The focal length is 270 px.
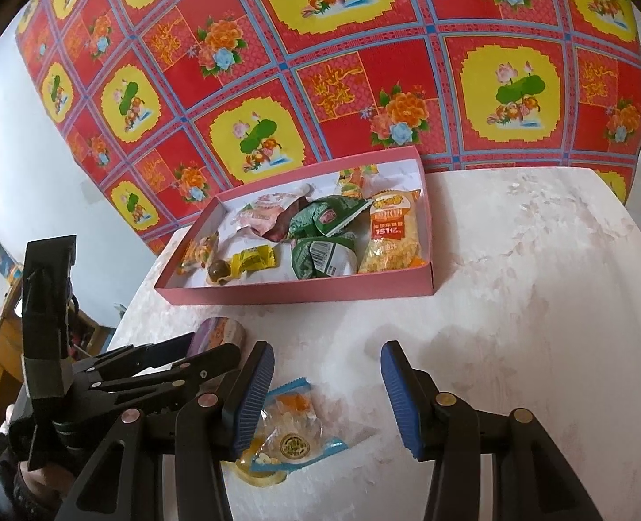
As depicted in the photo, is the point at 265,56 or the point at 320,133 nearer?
the point at 265,56

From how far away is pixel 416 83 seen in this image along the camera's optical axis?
211 millimetres

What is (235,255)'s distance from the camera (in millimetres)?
272

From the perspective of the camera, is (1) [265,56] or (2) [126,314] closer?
(1) [265,56]

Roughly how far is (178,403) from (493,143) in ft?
1.142

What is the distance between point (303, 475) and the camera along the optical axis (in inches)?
4.79

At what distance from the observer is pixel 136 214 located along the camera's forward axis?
0.429m

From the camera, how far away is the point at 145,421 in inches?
2.37

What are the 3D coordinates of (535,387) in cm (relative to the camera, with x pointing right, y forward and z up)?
(12.1, 10.4, -7.0)

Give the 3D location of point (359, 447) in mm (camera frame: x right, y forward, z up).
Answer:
(21, 125, -104)

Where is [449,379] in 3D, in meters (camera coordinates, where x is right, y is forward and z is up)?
(0.074, 0.132, -0.067)

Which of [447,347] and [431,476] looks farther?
[447,347]

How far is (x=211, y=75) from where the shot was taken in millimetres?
236

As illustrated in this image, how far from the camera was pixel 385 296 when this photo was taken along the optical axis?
18.3cm

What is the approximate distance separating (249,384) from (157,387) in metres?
0.072

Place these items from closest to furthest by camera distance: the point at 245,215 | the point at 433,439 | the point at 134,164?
the point at 433,439, the point at 245,215, the point at 134,164

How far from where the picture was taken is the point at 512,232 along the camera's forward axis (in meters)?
0.178

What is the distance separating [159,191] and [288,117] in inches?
10.03

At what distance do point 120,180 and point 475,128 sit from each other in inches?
21.00

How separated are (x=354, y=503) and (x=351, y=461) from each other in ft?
0.084

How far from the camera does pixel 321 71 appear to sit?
224 mm

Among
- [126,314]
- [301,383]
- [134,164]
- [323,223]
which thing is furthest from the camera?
[134,164]

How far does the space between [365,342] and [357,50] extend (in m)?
0.255
